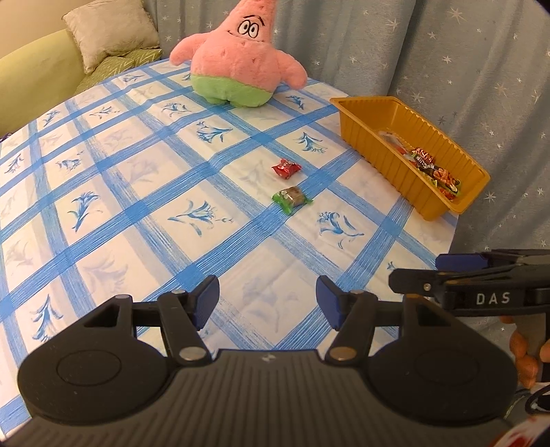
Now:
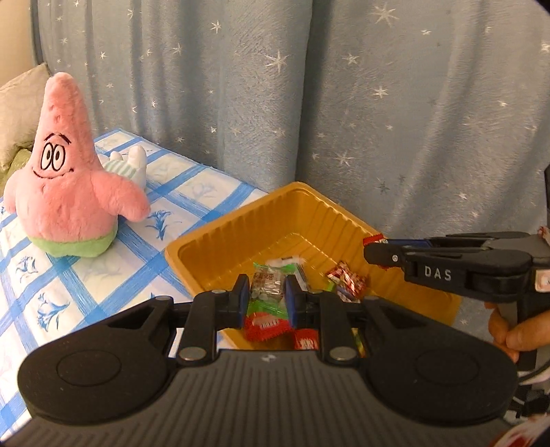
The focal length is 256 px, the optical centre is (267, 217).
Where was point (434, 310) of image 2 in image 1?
[475, 182]
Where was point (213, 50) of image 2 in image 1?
[333, 6]
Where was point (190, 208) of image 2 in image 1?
[317, 99]
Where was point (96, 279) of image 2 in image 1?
[256, 119]
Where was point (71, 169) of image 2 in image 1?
[263, 41]
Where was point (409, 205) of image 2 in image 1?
[458, 131]
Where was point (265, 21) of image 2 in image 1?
[390, 0]
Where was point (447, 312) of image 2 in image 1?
[483, 180]
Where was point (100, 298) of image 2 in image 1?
[262, 129]
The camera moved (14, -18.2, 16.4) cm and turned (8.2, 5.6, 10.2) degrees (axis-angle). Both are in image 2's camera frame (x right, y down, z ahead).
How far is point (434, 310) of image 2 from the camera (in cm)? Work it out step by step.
Same point in image 1: (475, 182)
Lens distortion: too large to triangulate
Estimated depth ≈ 23.5 cm
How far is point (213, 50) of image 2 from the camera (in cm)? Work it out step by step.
Same point in image 1: (333, 6)
Lens distortion: too large to triangulate
Estimated depth ≈ 43.9 cm
